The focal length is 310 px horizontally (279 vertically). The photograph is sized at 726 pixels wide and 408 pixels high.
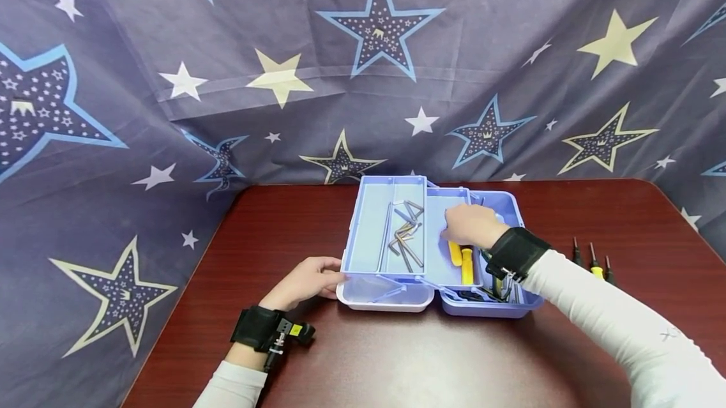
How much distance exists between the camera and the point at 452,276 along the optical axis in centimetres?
49.2

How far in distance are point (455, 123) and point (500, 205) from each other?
0.685 ft

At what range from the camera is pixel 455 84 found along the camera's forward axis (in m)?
0.531

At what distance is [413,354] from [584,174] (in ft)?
1.968

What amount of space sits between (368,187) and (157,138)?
0.327m

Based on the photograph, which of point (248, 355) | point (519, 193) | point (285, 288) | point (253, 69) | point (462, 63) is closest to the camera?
point (248, 355)

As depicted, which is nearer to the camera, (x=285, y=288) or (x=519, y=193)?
(x=285, y=288)

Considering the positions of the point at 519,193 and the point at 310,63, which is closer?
the point at 310,63

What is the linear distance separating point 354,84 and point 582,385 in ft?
2.195

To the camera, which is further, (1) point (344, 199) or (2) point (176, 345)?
(1) point (344, 199)

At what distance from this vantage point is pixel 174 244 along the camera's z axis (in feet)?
2.013

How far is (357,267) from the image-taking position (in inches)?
18.84

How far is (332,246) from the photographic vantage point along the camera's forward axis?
648mm

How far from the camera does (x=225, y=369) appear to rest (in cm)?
41.6

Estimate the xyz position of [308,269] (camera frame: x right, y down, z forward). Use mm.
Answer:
(-83, 113, 497)

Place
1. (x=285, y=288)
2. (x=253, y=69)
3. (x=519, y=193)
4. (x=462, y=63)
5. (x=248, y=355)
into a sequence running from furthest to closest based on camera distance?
(x=519, y=193)
(x=253, y=69)
(x=462, y=63)
(x=285, y=288)
(x=248, y=355)

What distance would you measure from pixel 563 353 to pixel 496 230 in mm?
259

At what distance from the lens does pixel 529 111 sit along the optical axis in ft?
1.978

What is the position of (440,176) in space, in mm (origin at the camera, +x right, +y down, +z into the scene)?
(186, -73, 730)

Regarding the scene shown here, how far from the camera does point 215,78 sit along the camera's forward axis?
22.14 inches

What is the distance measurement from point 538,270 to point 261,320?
0.364 metres

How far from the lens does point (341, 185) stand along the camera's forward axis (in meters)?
0.785

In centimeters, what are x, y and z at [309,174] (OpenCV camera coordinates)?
(-12.7, -7.8, 76.5)
